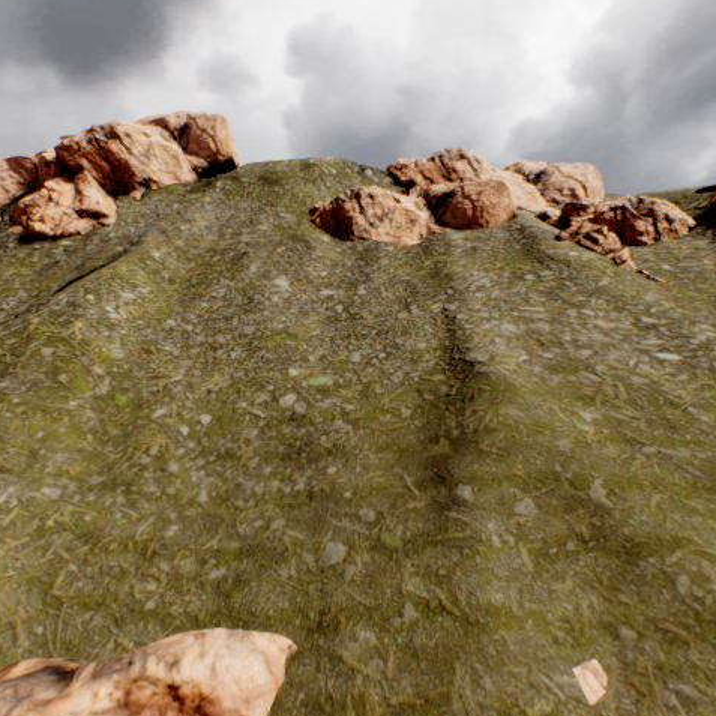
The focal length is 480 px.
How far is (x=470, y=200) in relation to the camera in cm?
5519

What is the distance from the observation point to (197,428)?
3199 cm

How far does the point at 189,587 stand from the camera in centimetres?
2206

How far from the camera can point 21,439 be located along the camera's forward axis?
29.4 m

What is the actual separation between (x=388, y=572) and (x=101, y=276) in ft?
129

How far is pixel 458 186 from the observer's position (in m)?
58.0

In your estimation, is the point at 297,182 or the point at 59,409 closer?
the point at 59,409

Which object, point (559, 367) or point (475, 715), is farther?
point (559, 367)

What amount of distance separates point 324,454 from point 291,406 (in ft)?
18.6

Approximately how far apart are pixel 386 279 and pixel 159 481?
89.6ft

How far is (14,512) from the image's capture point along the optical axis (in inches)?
994

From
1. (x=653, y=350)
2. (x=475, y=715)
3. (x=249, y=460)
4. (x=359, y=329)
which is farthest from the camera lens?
(x=359, y=329)

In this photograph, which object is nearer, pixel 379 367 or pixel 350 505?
pixel 350 505

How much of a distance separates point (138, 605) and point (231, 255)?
39.7m

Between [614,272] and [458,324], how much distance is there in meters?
15.8

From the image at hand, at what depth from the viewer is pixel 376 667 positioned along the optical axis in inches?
674

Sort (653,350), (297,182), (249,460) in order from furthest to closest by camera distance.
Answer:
(297,182) → (653,350) → (249,460)

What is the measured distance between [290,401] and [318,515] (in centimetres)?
1038

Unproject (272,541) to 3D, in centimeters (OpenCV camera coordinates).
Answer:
(-410, 873, 2336)

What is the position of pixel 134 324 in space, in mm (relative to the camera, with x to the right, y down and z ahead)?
(-19375, -2936, 41456)

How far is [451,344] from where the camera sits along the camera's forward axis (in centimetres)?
3417

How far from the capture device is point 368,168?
78.4 metres

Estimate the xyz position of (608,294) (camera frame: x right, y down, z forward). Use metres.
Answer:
(19.95, -5.09, 38.14)
